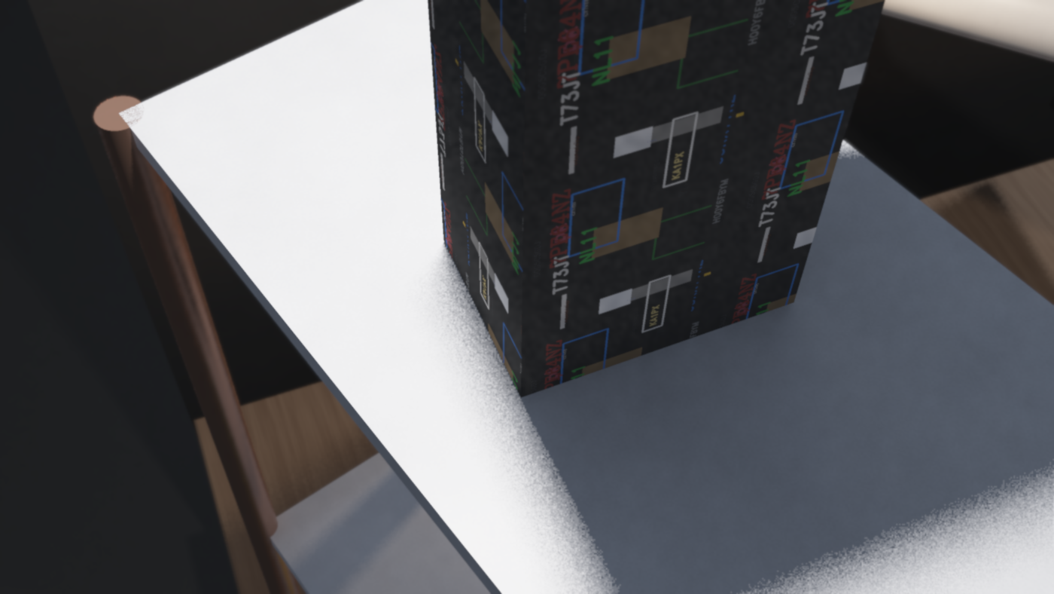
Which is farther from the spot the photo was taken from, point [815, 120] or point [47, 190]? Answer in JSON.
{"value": "point [47, 190]"}
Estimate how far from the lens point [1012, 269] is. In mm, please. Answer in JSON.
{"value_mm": 1144}
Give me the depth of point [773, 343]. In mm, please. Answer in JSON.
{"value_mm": 353}
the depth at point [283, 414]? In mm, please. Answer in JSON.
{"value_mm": 1039}
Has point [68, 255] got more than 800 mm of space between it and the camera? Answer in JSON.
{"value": true}
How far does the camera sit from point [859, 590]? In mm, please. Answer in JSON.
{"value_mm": 307}
